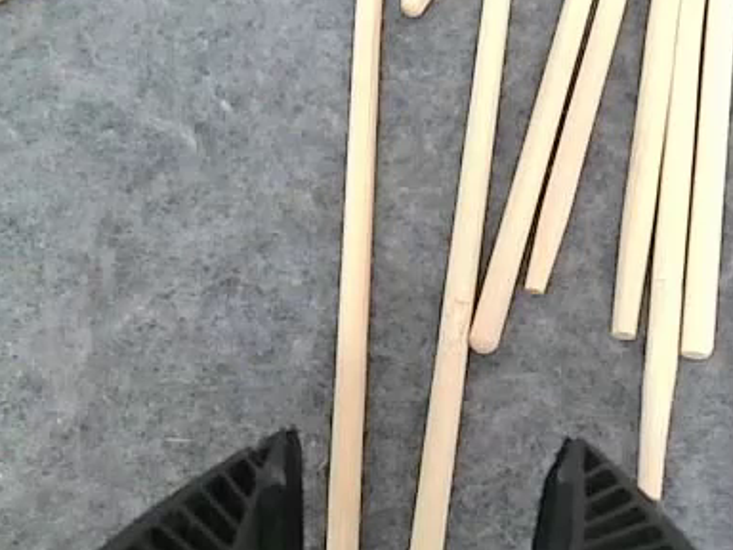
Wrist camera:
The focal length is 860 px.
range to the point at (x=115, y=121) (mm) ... 190
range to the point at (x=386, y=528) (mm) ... 154
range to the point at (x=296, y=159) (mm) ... 182
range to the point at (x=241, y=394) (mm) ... 166
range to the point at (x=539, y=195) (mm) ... 172
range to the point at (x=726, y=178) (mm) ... 172
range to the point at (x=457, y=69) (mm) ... 186
